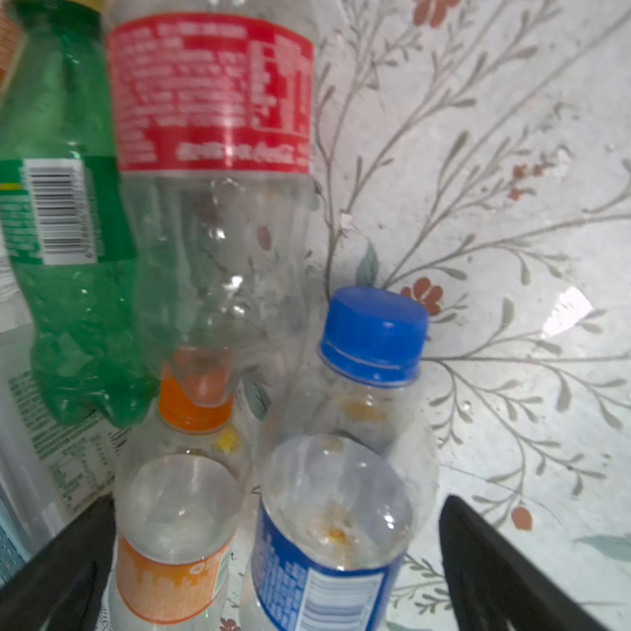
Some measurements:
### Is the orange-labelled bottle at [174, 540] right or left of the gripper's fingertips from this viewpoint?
left

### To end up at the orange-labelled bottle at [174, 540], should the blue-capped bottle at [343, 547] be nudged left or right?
left

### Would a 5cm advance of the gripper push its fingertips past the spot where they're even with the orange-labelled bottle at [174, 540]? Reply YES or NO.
YES

